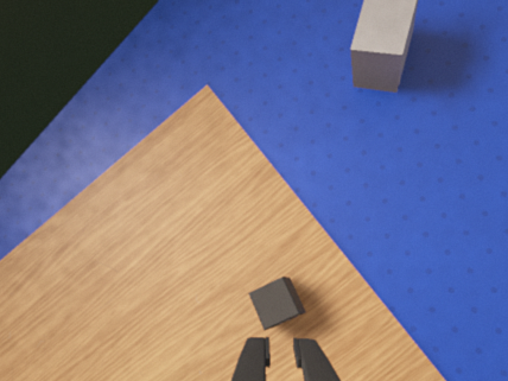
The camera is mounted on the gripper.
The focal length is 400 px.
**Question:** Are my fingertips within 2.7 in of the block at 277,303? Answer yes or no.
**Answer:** No.

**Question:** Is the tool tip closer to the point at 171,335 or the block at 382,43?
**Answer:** The point at 171,335.

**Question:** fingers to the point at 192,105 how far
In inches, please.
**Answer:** 9.4 in.

